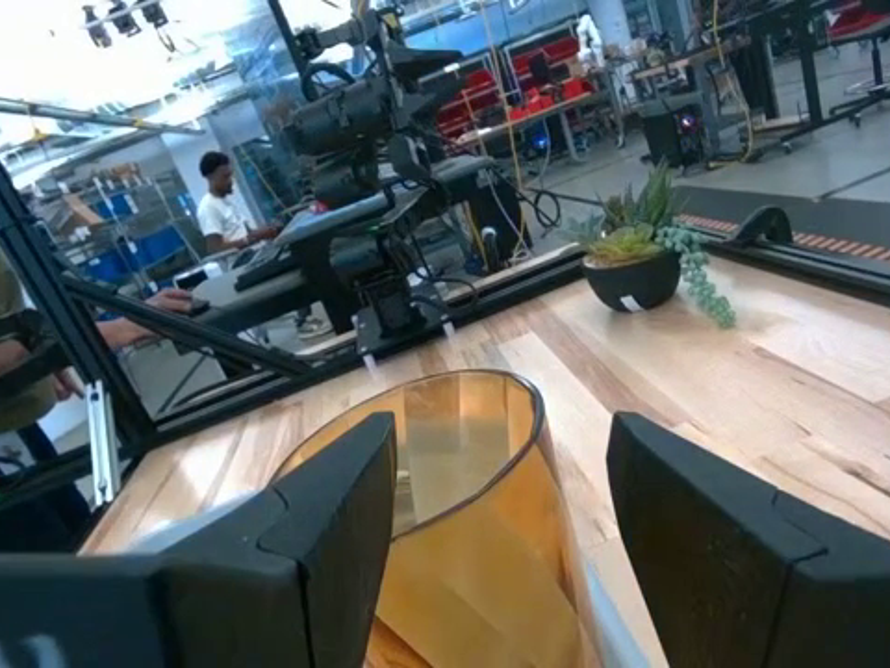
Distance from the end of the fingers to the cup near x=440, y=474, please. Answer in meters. 0.094 meters.
